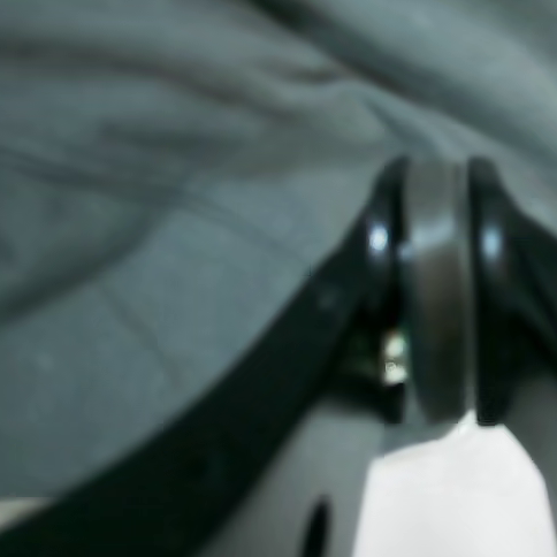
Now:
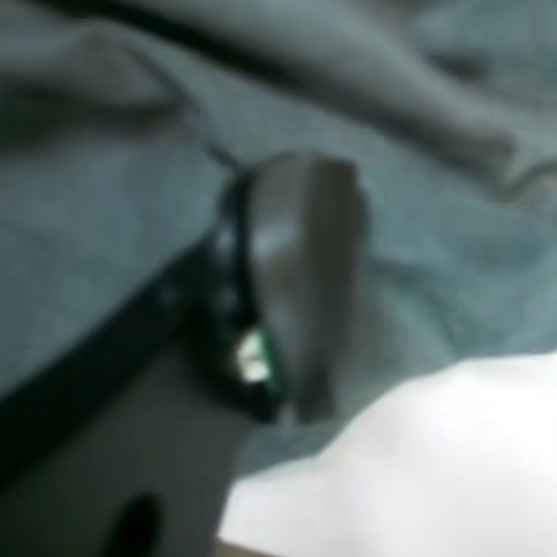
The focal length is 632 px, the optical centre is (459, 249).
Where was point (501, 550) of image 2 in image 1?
out of view
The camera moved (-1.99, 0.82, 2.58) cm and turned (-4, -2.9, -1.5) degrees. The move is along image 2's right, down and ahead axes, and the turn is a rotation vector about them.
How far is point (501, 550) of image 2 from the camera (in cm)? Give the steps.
In image 1: out of view, so can't triangulate
Depth ≈ 19.1 cm
